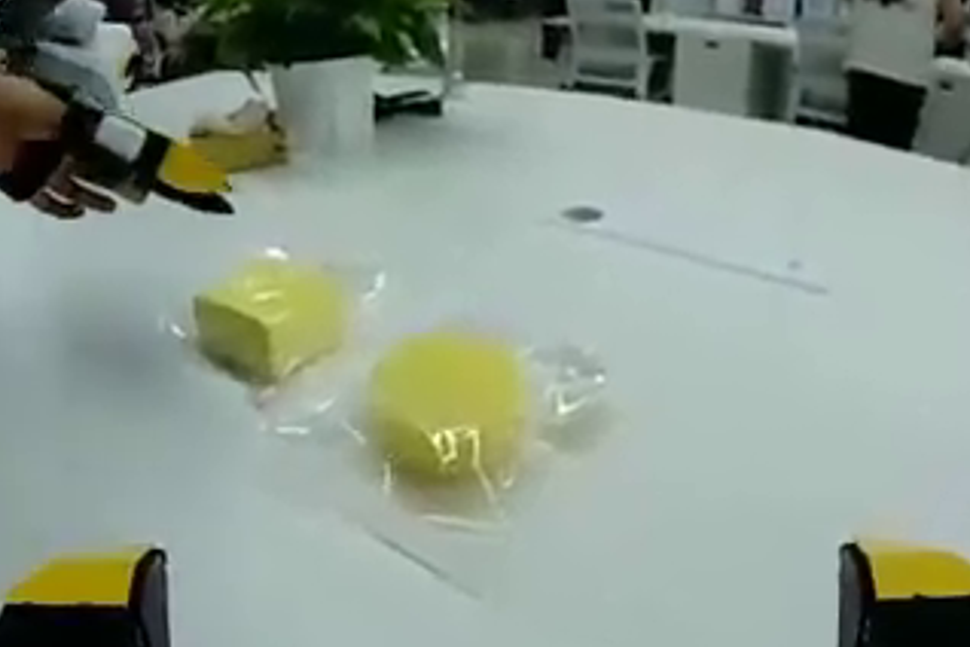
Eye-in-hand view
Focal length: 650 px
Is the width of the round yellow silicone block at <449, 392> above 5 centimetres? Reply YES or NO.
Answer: YES
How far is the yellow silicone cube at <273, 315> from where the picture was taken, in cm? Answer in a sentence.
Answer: From the viewpoint of this photo, the yellow silicone cube at <273, 315> is 37.4 centimetres away.
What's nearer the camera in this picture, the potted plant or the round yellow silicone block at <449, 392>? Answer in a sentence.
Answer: Looking at the potted plant and the round yellow silicone block at <449, 392>, what sits nearer the lens is the round yellow silicone block.
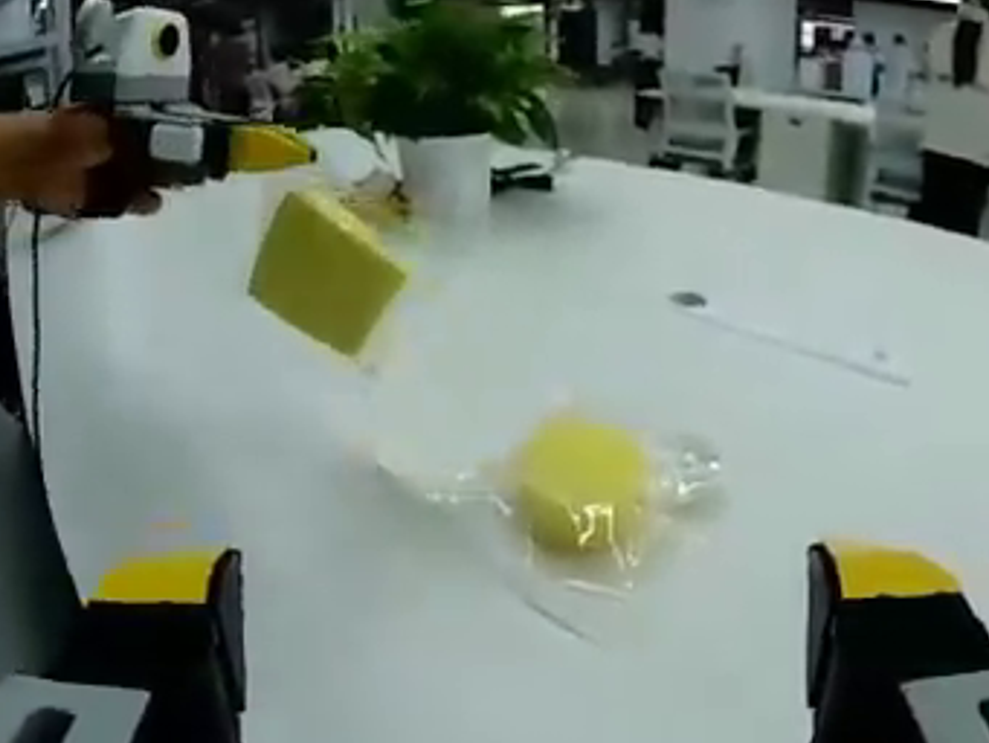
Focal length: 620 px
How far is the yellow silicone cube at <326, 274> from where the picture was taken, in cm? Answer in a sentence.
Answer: From the viewpoint of this photo, the yellow silicone cube at <326, 274> is 32.1 centimetres away.
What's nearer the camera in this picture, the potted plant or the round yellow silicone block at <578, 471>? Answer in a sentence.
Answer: Looking at the potted plant and the round yellow silicone block at <578, 471>, what sits nearer the lens is the round yellow silicone block.
